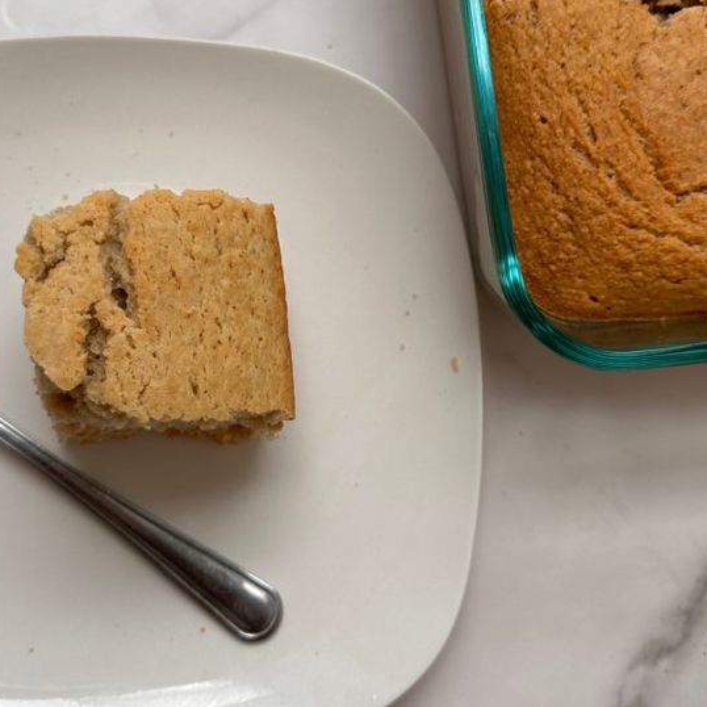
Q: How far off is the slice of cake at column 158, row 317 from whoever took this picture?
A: The camera is 38.0 cm from the slice of cake at column 158, row 317.
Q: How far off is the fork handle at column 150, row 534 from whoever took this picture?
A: The camera is 40.4 cm from the fork handle at column 150, row 534.
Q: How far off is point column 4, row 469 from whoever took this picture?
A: The camera is 40.8 cm from point column 4, row 469.
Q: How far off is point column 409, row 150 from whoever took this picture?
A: The camera is 41.7 cm from point column 409, row 150.
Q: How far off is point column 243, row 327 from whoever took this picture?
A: The camera is 38.9 cm from point column 243, row 327.
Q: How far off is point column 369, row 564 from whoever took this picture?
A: The camera is 41.4 cm from point column 369, row 564.
